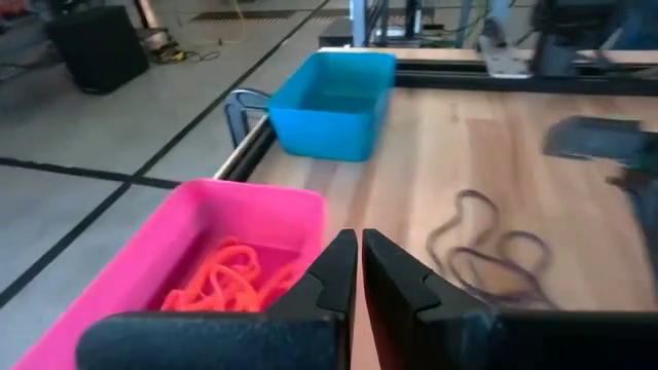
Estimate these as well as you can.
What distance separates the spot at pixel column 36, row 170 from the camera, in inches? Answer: 78.8
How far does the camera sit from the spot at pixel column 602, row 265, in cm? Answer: 26.1
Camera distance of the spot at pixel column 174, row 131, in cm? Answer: 224.5
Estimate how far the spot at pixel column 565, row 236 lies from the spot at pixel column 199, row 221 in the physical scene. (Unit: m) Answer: 0.319
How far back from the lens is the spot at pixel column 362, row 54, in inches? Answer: 18.9
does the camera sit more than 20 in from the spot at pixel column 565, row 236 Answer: nope
